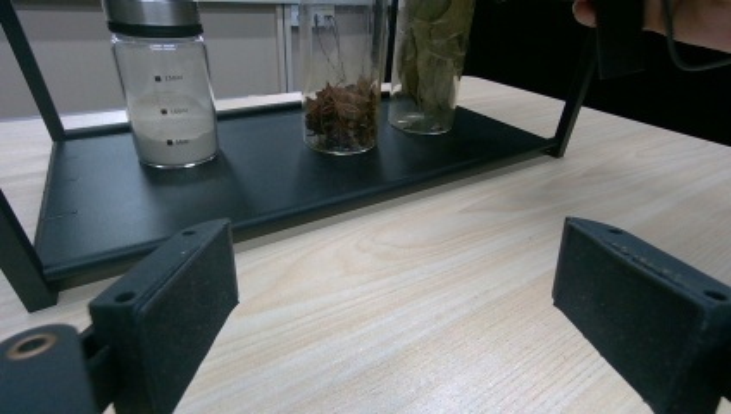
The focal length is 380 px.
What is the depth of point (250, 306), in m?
0.174
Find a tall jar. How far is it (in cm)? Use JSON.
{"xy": [342, 23], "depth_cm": 25.6}
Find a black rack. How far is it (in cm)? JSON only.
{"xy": [273, 185], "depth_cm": 25.8}
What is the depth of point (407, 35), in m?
0.321
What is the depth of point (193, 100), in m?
0.253
